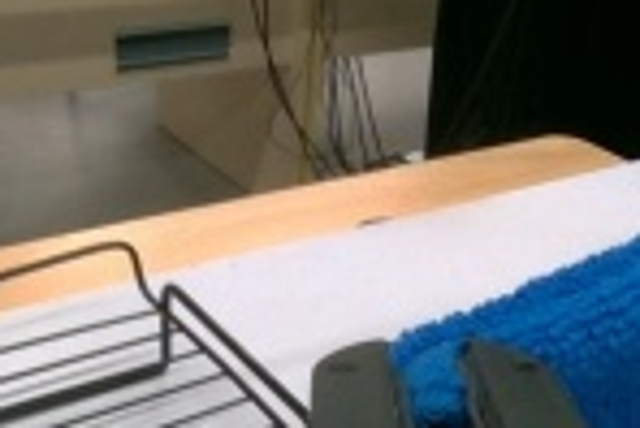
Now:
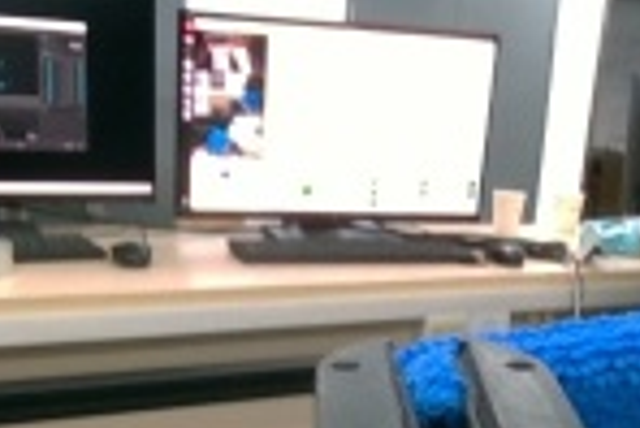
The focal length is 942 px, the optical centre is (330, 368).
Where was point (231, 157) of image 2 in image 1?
out of view
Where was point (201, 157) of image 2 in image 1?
out of view
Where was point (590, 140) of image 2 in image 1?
out of view
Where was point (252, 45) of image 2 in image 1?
out of view
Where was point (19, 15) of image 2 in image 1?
out of view
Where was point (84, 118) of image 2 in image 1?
out of view
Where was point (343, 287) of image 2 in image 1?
out of view
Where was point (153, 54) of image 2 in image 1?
out of view
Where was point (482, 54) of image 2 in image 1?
out of view
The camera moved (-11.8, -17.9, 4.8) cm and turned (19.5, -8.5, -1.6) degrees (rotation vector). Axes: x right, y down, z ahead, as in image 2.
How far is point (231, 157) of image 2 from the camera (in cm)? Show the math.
In image 1: out of view, so can't triangulate
Depth by eye ≈ 167.8 cm
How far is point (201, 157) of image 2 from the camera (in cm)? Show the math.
In image 1: out of view, so can't triangulate
Depth by eye ≈ 166.1 cm
